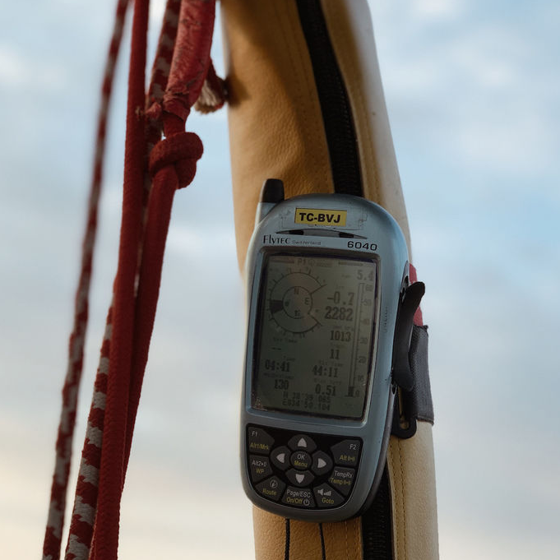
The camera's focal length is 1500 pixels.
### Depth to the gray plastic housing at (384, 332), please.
Approximately 65.5 centimeters

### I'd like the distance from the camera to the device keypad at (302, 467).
Approximately 65.4 centimeters

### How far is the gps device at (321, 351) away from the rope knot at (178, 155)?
Approximately 10.8 centimeters

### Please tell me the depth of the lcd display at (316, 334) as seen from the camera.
Approximately 66.8 centimeters

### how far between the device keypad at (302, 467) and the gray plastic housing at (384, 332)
Approximately 6.9 centimeters

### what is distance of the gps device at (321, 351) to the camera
Approximately 66.5 centimeters

